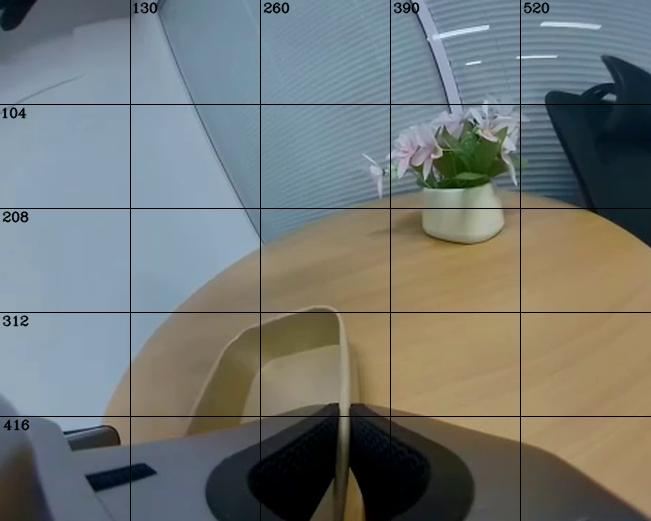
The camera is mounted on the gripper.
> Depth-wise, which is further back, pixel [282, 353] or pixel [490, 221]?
Pixel [490, 221]
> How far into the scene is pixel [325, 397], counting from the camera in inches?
5.2 in
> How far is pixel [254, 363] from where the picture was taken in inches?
6.8 in
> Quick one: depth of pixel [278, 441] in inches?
2.3 in
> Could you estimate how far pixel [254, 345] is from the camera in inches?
6.8 in
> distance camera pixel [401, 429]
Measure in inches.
2.5 in
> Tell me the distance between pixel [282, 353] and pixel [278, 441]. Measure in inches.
4.7 in
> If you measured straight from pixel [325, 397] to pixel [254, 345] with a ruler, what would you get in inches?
3.0 in
